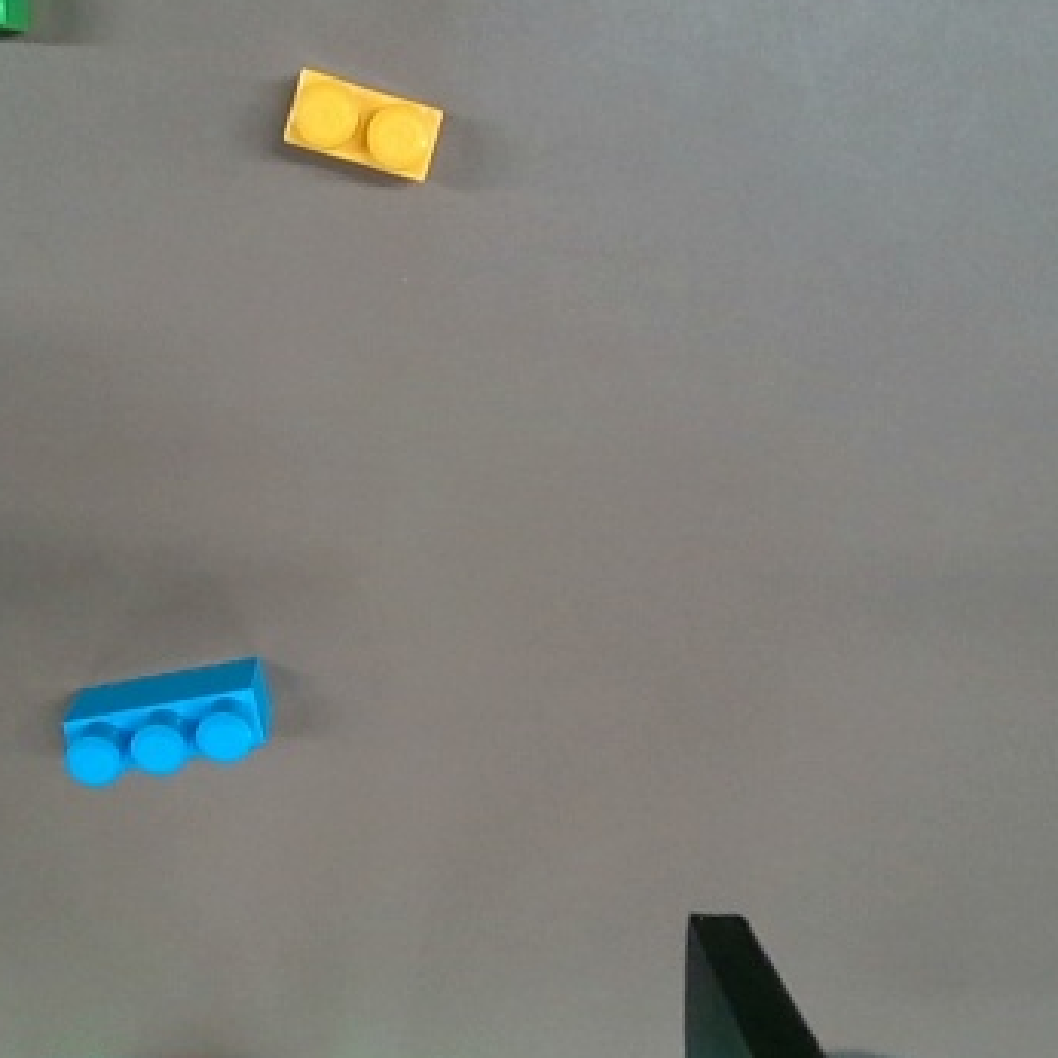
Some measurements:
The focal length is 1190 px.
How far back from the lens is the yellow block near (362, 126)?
The distance from the camera to the yellow block near (362, 126) is 50.3 centimeters.
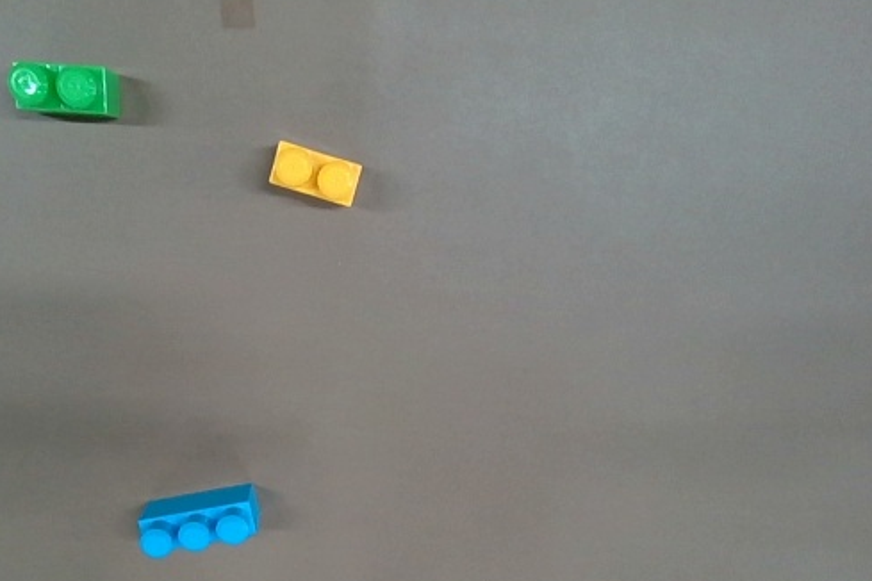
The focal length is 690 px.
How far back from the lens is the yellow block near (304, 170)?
The distance from the camera to the yellow block near (304, 170) is 49.4 centimeters.
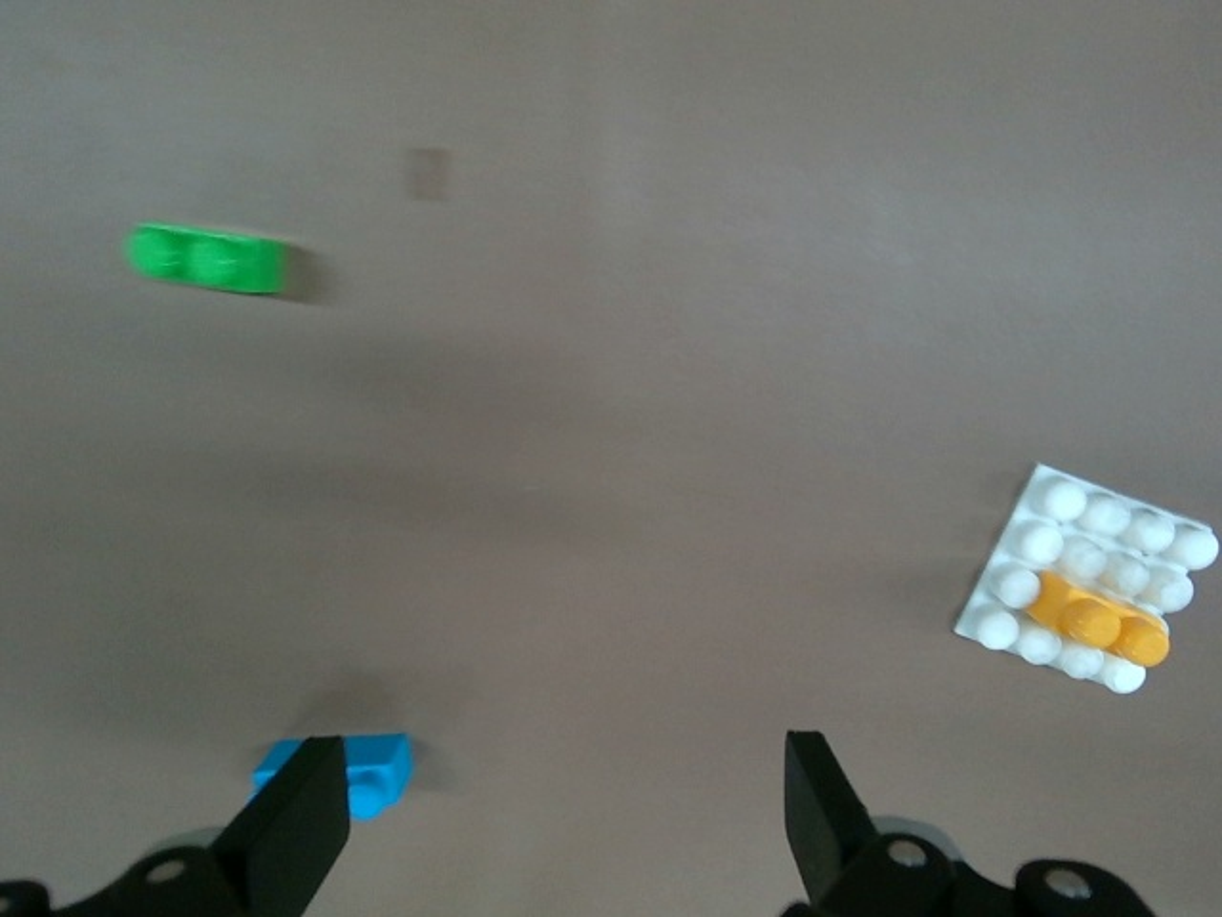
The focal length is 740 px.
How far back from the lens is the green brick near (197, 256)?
The distance from the camera to the green brick near (197, 256) is 40.3 centimeters.
